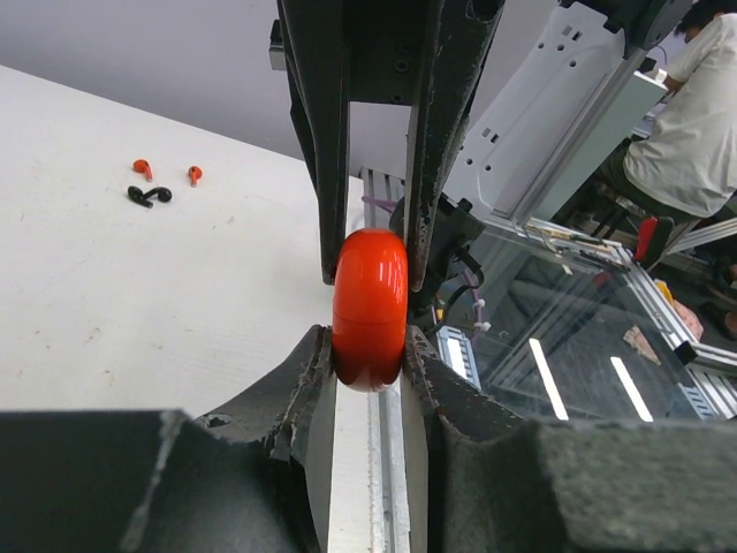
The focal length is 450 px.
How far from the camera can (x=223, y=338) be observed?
402 millimetres

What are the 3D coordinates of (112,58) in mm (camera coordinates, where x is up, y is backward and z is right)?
(316, -632, -364)

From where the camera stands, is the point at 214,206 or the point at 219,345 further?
the point at 214,206

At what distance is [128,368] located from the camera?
34.9 cm

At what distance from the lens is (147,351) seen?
36.5 centimetres

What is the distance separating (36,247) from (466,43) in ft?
1.424

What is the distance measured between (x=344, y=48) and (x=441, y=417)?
0.098m

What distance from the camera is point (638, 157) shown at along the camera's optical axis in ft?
5.414

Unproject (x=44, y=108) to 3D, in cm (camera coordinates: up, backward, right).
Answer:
(21.5, -55.7, -40.5)

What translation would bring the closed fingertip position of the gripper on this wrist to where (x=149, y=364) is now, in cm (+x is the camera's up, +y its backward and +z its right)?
(-4.8, -20.8, -17.5)

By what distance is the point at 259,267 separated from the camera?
1.589 feet

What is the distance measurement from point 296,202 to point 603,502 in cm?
59.8

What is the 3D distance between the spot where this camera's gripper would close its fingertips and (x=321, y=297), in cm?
34.0

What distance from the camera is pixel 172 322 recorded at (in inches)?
15.56

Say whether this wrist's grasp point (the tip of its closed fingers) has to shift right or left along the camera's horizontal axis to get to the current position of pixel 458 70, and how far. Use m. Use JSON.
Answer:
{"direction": "right", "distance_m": 0.023}

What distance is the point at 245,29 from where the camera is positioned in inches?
24.37

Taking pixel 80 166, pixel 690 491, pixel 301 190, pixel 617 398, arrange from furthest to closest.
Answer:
pixel 301 190, pixel 617 398, pixel 80 166, pixel 690 491

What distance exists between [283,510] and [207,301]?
0.390 metres

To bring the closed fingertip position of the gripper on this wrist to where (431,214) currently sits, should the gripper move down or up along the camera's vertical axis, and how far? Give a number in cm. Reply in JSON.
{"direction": "up", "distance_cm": 3.7}

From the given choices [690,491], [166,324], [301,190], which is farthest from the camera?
[301,190]

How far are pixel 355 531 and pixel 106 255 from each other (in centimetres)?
33.0

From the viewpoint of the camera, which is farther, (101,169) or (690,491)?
(101,169)

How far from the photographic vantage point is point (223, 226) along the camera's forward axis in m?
0.515

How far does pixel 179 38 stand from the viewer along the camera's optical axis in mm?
622

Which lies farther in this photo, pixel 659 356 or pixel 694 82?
pixel 694 82

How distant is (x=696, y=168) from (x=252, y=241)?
1.674 m

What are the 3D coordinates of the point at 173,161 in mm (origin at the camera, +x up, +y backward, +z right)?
(151, -571, -249)
